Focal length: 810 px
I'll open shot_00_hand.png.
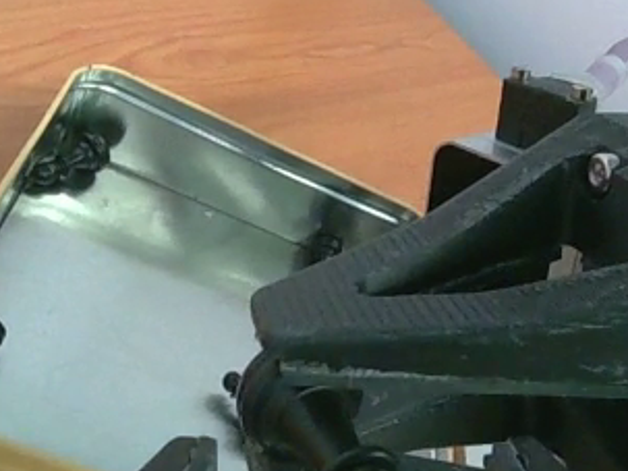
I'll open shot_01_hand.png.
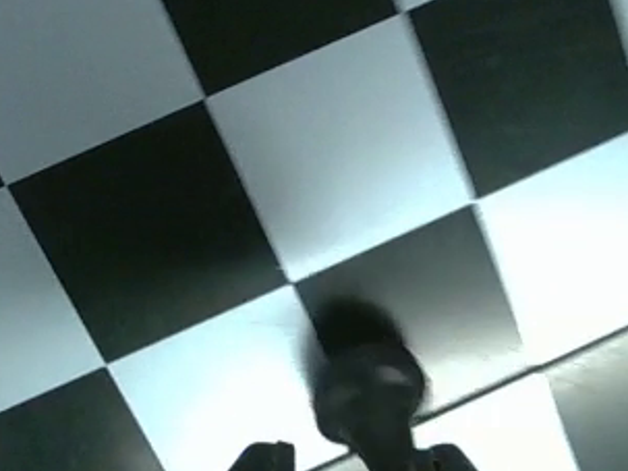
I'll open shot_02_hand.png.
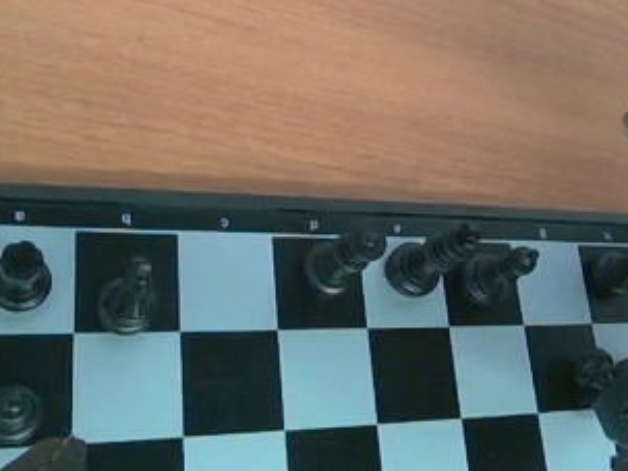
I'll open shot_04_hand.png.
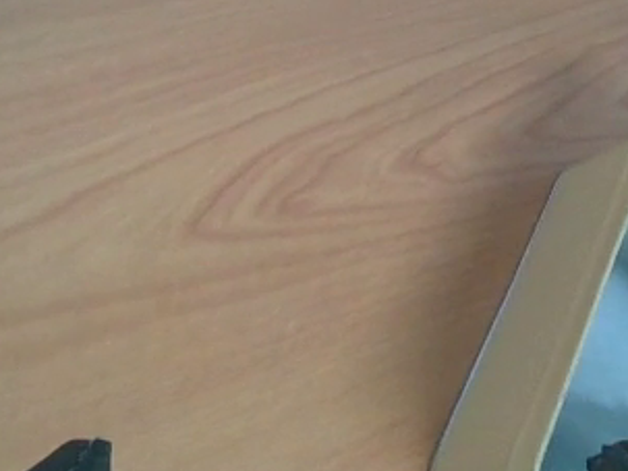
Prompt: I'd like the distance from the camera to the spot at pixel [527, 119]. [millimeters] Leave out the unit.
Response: 370

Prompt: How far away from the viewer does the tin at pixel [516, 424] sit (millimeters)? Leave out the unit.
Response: 272

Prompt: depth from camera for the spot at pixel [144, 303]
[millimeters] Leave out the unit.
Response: 271

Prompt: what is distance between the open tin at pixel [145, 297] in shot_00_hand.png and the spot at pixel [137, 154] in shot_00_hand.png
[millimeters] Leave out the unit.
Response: 73

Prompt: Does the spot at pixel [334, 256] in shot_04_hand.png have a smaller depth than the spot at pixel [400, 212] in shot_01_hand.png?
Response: no

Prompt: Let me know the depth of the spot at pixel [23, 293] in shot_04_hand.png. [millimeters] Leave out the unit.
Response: 255

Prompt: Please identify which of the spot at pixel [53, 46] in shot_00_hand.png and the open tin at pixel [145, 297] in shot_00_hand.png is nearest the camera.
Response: open tin at pixel [145, 297] in shot_00_hand.png

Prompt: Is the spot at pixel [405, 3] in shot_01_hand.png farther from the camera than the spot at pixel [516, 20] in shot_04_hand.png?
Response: no

